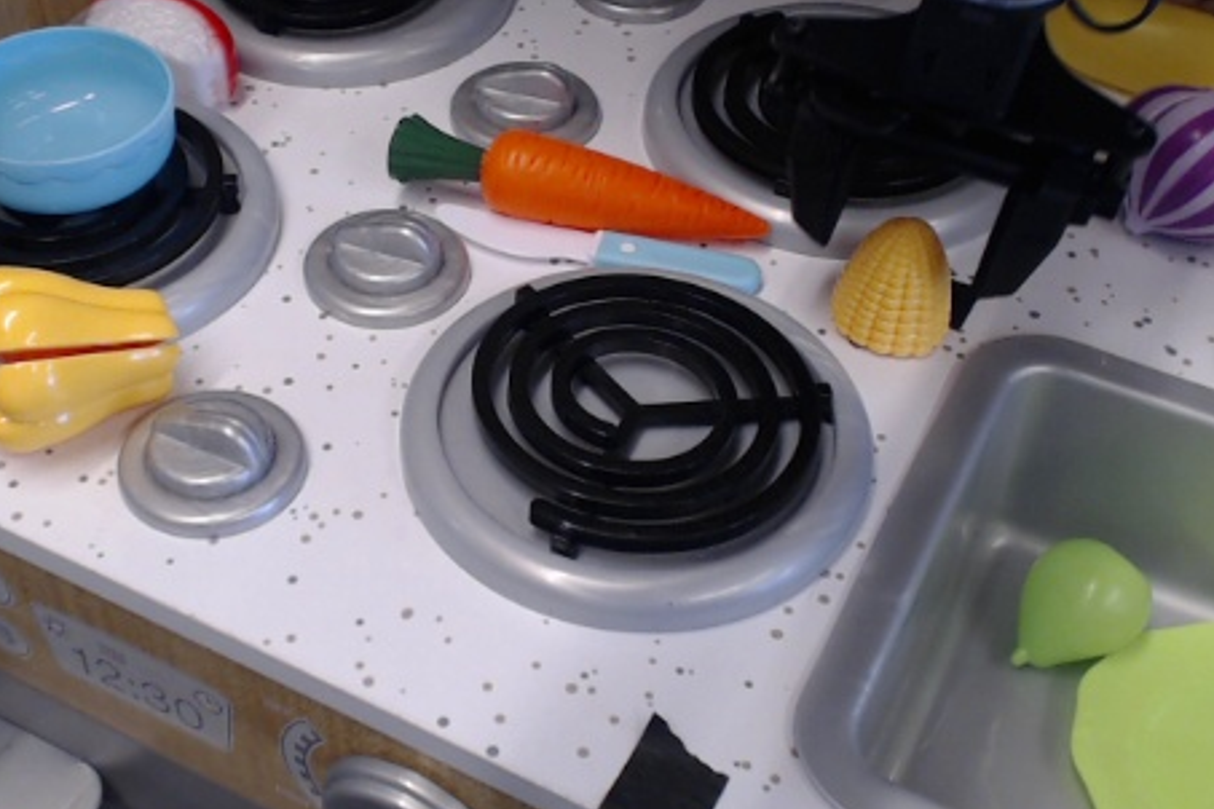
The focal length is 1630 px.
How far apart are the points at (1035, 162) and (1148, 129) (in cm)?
3.0
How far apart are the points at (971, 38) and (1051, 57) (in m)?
0.043
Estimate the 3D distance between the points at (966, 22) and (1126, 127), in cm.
5.6
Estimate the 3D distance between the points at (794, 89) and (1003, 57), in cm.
6.5
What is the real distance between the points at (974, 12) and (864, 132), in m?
0.061
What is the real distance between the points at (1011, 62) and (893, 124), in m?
0.046
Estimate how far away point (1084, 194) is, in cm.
44.0
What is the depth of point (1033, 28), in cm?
40.1
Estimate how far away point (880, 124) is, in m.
0.454
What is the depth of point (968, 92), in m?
0.424
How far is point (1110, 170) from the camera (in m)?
0.433
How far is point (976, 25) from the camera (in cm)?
40.7
